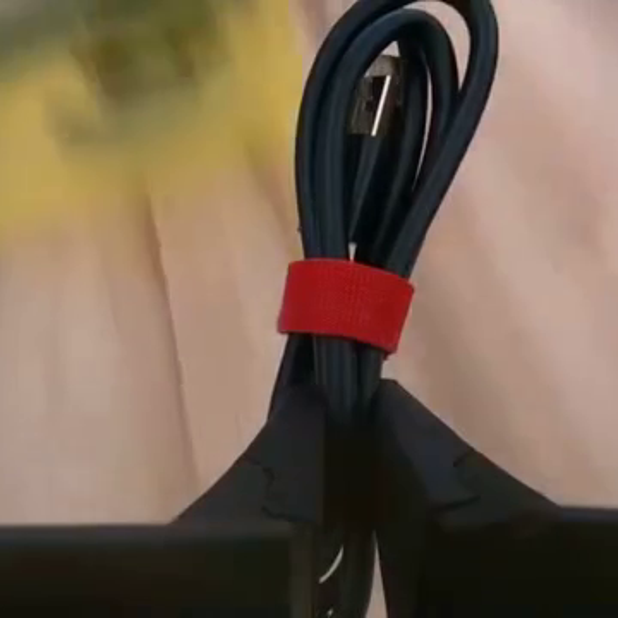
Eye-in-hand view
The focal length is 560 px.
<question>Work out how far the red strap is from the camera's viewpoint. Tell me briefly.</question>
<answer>It's roughly 9.6 centimeters from the lens.</answer>
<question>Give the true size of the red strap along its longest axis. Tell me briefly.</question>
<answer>around 2.3 centimeters</answer>
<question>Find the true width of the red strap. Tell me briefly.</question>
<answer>Best guess: 1.3 centimeters.</answer>
